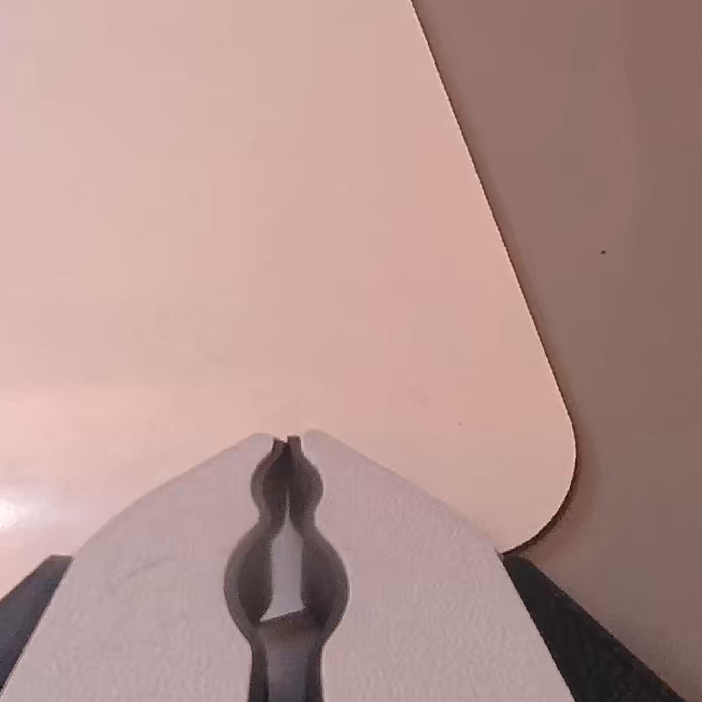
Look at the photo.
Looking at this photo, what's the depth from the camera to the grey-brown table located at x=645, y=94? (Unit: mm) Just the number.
177

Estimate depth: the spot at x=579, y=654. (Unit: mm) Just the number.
79

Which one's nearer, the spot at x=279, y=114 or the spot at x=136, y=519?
spot at x=136, y=519

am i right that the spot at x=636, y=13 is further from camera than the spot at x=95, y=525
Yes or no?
Yes

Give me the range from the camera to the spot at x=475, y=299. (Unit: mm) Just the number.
159

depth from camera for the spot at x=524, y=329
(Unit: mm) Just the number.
156

